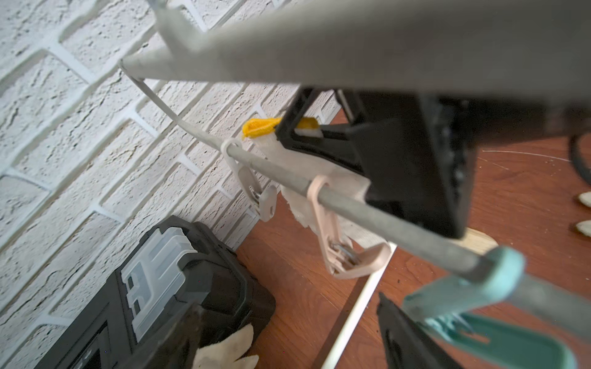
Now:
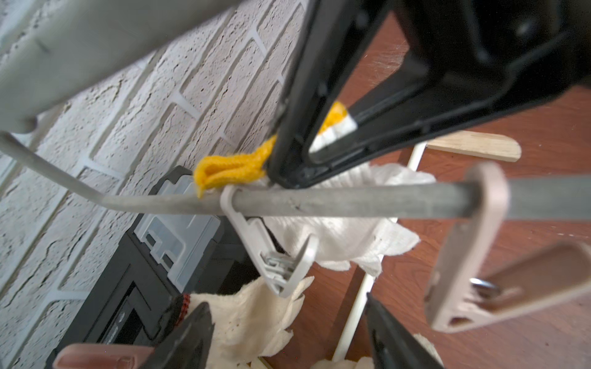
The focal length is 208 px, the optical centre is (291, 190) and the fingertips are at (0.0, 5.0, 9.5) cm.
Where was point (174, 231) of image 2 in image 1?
[148, 279]
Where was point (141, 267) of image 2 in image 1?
[115, 307]
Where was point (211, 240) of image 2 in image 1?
[173, 296]
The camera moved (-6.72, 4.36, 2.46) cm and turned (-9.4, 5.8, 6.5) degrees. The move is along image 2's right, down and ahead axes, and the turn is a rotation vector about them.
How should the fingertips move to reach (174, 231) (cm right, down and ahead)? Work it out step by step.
Match in image 1: (148, 279)
Lens distortion: small
Without the rotation = (148, 279) rotated by (9.4, -5.8, -6.5) degrees = (135, 263)
Parallax in x = 135 - 174 = -39 px
Pixels from centre = 135 - 291 = -156 px
Depth = (focal length * move right - pixels from centre * move ahead) / parallax = (208 * (-6.72) - (-156) * 2.46) / (-39) = (-1397.76 - (-383.76)) / (-39) = -1014 / (-39) = 26.0 cm
Right of the camera ~ -14.7 cm
Down from the camera ~ 4.9 cm
From the fingertips = (right, down, depth) - fingertips = (-14.7, 4.9, 26.0) - (0.0, 5.0, 9.5) = (-14.7, -0.1, 16.5) cm
Between the fingers? no
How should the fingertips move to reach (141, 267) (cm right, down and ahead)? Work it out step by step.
Match in image 1: (115, 307)
Lens distortion: small
Without the rotation = (115, 307) rotated by (9.4, -5.8, -6.5) degrees = (106, 293)
Parallax in x = 106 - 141 = -35 px
Pixels from centre = 106 - 291 = -185 px
Depth = (focal length * move right - pixels from centre * move ahead) / parallax = (208 * (-6.72) - (-185) * 2.46) / (-35) = (-1397.76 - (-455.1)) / (-35) = -942.66 / (-35) = 26.9 cm
Right of the camera ~ -19.4 cm
Down from the camera ~ 9.3 cm
From the fingertips = (right, down, depth) - fingertips = (-19.4, 9.3, 26.9) - (0.0, 5.0, 9.5) = (-19.4, 4.3, 17.4) cm
Between the fingers? no
